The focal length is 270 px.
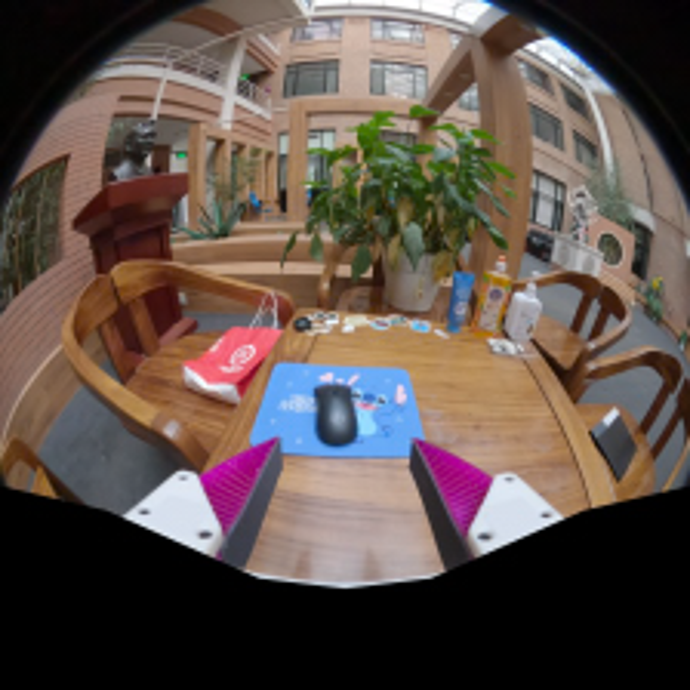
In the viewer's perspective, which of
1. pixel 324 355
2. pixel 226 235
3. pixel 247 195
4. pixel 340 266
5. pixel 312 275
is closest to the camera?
pixel 324 355

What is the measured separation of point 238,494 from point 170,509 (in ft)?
0.11

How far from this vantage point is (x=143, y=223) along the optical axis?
1.01m

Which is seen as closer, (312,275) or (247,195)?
(312,275)

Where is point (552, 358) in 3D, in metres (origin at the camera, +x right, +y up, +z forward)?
(0.875, -0.062, 0.882)

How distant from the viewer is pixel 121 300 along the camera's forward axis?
2.183 feet

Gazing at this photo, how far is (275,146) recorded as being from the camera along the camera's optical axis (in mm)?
5843

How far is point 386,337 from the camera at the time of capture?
0.64 m

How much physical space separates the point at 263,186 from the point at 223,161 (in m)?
1.45

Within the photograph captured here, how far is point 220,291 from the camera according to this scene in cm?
87.7

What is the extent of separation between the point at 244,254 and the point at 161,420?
2069mm

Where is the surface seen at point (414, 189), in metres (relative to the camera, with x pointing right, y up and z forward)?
(0.279, 0.626, 0.937)

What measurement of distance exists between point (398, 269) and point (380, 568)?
1.01 meters

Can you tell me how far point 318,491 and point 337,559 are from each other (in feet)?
0.32

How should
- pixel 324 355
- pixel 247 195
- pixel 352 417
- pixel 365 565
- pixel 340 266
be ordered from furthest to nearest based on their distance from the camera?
pixel 247 195 > pixel 340 266 > pixel 324 355 > pixel 352 417 > pixel 365 565

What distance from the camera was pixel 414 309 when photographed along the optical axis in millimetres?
1128

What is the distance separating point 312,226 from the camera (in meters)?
1.09

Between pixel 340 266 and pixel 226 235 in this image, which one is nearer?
pixel 340 266

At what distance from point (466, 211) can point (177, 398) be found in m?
1.10

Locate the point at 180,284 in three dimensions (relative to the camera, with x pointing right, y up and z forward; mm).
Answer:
(-629, 226, 870)

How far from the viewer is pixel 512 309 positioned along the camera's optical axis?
2.069 ft

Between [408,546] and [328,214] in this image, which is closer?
[408,546]

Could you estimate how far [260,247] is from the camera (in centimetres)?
211.8
